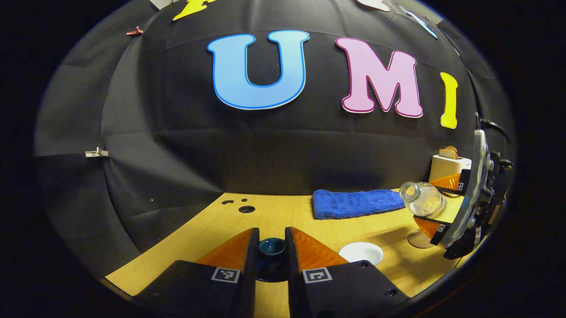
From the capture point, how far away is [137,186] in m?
0.422

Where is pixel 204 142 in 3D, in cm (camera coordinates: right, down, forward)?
(-26.7, -6.3, 49.2)

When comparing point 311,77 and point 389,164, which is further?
point 389,164

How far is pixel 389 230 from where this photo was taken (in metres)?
0.292

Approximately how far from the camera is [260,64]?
0.383 metres

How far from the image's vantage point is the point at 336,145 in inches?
18.56

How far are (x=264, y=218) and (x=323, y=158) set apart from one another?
274 mm

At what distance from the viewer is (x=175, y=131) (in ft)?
1.540

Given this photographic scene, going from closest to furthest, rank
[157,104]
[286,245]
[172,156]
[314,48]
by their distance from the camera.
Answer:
[286,245]
[314,48]
[157,104]
[172,156]

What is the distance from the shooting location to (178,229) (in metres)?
0.307

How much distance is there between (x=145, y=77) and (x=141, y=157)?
37.2cm

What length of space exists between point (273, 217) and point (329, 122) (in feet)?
1.164

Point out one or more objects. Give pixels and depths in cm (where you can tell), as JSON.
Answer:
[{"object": "blue towel", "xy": [356, 204], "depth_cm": 45.3}, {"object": "white toaster", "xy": [449, 164]}, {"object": "round coaster", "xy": [420, 239]}, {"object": "white teacup", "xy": [361, 252], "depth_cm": 21.6}, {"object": "light wooden table", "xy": [208, 234], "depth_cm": 31.2}, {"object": "dark teacup lid", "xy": [271, 247], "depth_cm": 11.7}]

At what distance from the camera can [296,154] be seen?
0.496 m

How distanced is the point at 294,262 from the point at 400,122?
1.814ft

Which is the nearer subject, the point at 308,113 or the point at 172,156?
the point at 308,113

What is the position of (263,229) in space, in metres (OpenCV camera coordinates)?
(-0.045, 0.203, 0.363)

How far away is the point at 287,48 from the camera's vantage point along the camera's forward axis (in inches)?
14.31
